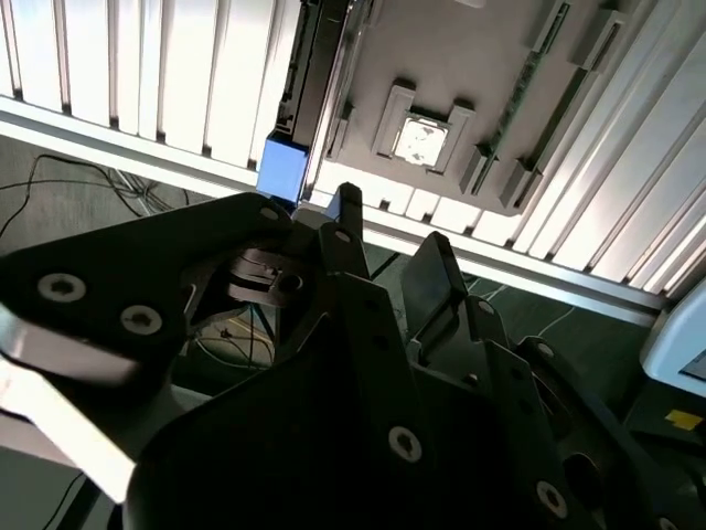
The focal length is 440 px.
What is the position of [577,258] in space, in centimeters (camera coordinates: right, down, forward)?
(20.7, -0.4, 39.7)

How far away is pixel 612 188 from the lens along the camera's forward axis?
35.8cm

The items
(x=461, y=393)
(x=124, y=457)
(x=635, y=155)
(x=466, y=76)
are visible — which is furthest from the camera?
(x=635, y=155)

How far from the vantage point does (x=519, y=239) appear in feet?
1.284

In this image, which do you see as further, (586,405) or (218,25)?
(218,25)

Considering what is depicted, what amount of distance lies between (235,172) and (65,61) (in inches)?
6.04

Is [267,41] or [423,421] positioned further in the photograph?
[267,41]

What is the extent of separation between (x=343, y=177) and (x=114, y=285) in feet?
1.034

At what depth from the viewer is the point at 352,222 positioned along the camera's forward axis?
0.431 feet

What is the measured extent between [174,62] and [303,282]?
0.980 feet

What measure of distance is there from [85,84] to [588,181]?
0.416m

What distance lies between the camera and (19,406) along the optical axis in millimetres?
68

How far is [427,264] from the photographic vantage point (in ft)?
0.473

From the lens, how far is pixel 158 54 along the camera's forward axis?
0.330m

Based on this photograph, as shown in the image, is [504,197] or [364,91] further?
[504,197]

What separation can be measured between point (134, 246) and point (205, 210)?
2.2cm

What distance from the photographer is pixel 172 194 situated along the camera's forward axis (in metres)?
1.330

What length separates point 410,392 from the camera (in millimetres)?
74

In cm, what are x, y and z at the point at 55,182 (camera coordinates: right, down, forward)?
(-91.7, -24.8, 133.9)

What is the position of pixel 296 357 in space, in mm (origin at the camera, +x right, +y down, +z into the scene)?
(-10, 18, 82)

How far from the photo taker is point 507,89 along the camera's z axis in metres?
0.317

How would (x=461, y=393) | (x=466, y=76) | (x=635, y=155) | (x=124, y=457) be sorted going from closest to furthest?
(x=124, y=457) < (x=461, y=393) < (x=466, y=76) < (x=635, y=155)

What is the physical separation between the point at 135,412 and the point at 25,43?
1.294ft
